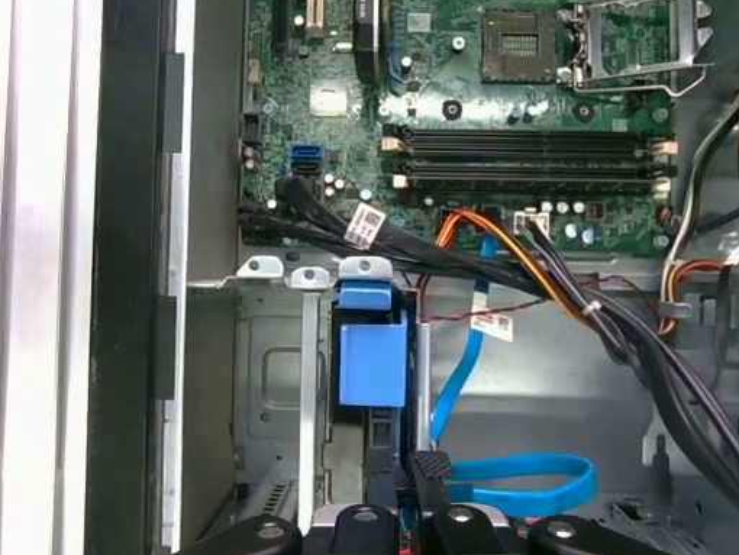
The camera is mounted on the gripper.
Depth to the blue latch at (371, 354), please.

7.3 inches

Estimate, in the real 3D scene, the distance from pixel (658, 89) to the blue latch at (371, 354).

9.8 inches

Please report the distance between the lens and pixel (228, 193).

11.7 inches

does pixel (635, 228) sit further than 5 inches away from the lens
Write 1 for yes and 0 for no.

1

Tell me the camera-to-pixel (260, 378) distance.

13.5 inches

